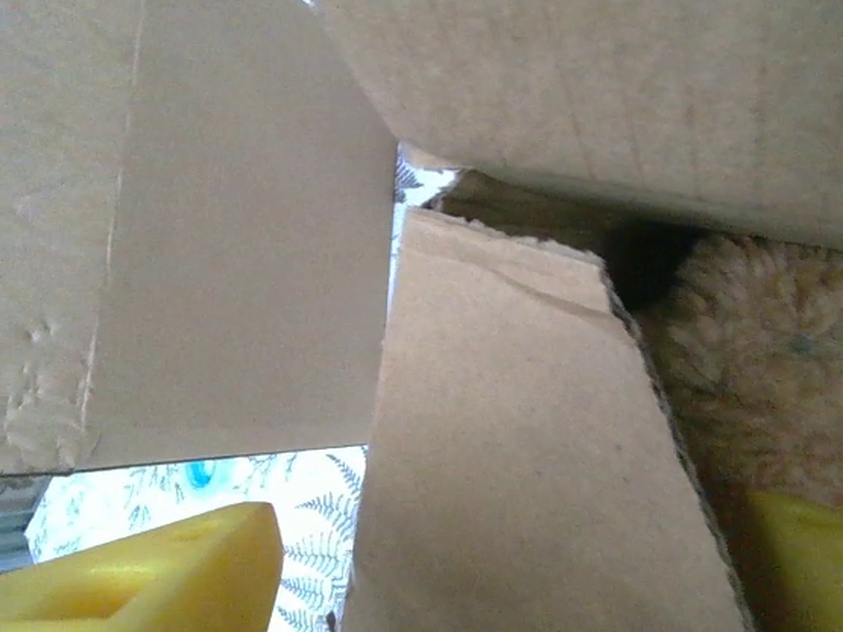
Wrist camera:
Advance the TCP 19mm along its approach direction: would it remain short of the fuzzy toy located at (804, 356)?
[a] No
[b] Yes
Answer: [a] No
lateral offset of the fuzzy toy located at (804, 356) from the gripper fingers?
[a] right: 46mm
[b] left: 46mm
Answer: [a] right: 46mm
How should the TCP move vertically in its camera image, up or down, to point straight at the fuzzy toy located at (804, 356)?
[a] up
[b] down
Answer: [a] up
